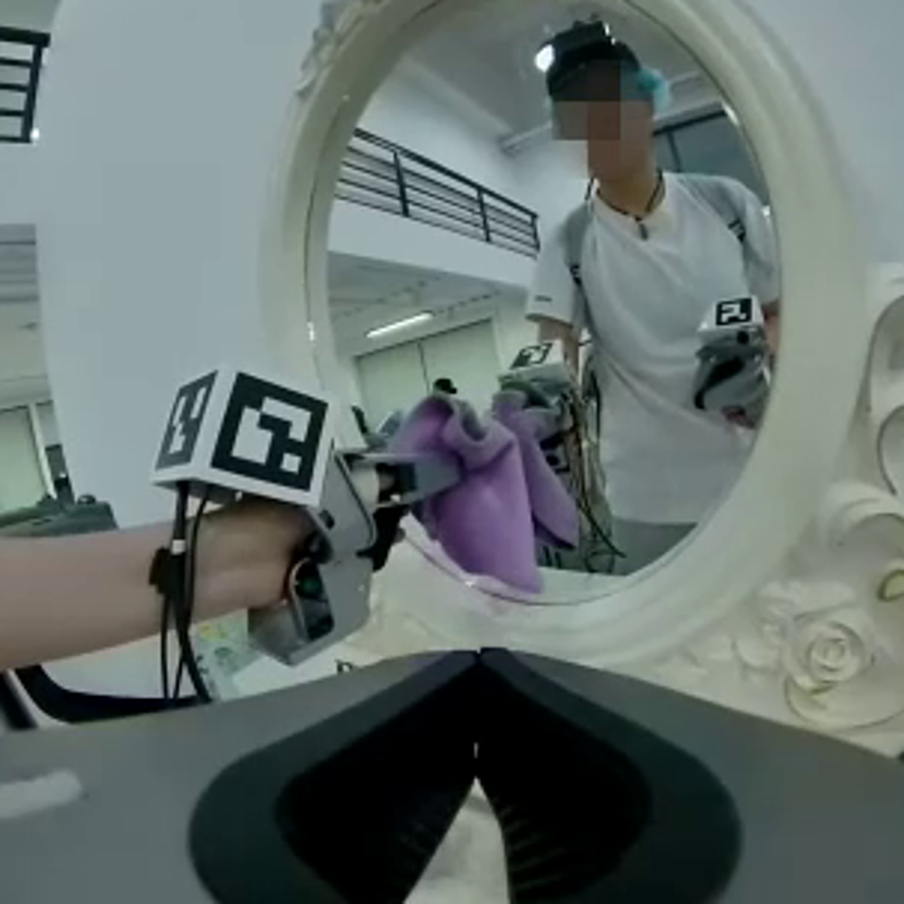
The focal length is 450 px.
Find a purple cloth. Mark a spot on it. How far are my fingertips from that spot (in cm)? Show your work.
Where the fingertips would meet: pixel (455, 648), depth ≈ 10.7 cm
Purple cloth: pixel (487, 523), depth ≈ 33.5 cm
Ahead = object depth - fingertip depth = 33.5 - 10.7 = 22.8 cm
Right of the fingertips ≈ 1.1 cm
Down from the fingertips ≈ 1.2 cm
Distance = √(ahead² + right² + down²) = √(22.8² + 1.1² + 1.2²) = 22.9 cm
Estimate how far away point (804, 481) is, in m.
0.243
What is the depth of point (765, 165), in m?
0.221
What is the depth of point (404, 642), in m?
0.477
